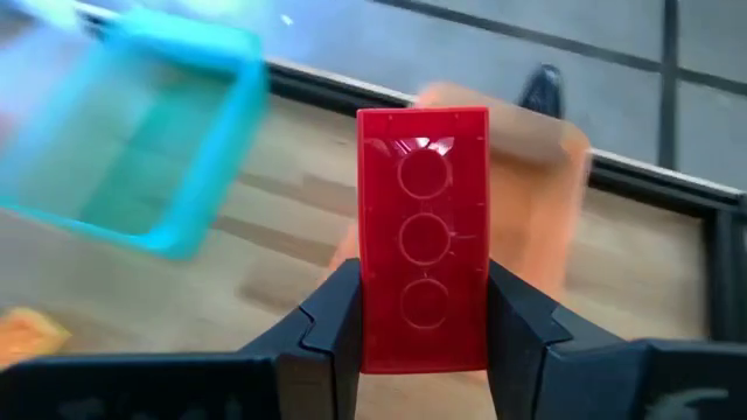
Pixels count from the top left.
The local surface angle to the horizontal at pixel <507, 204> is 2 degrees.
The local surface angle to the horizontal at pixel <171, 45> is 88 degrees.
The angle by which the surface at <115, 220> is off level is 2 degrees.
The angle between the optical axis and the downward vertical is 26 degrees.
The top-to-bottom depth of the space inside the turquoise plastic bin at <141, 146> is 5.9 centimeters.
